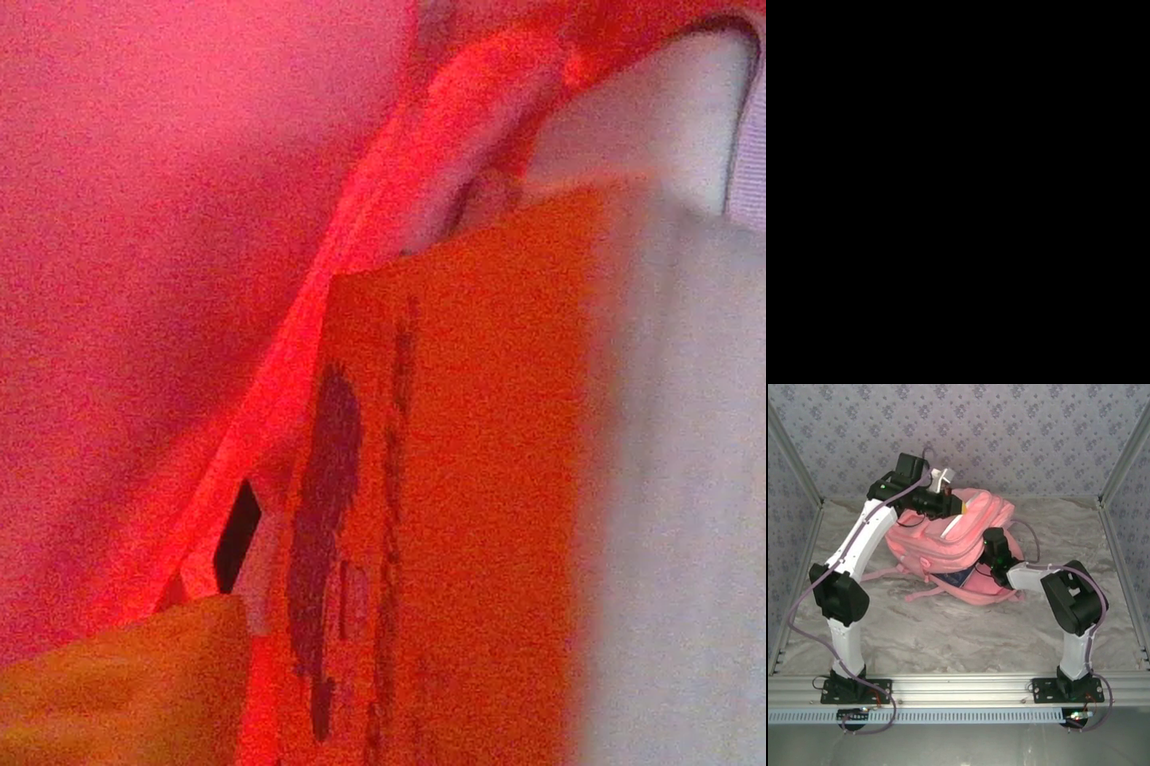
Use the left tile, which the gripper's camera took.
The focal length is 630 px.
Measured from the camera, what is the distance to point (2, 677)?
0.221ft

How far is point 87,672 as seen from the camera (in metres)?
0.071

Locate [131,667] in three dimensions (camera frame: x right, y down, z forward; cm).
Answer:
(-2.9, 3.3, 7.0)

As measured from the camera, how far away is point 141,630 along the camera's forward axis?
7.8 centimetres

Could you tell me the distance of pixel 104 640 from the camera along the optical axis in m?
0.075

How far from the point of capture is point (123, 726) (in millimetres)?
58

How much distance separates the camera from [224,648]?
8.3 cm

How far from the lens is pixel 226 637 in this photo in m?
0.084

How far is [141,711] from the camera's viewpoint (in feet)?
0.199

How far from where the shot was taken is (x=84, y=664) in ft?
0.233
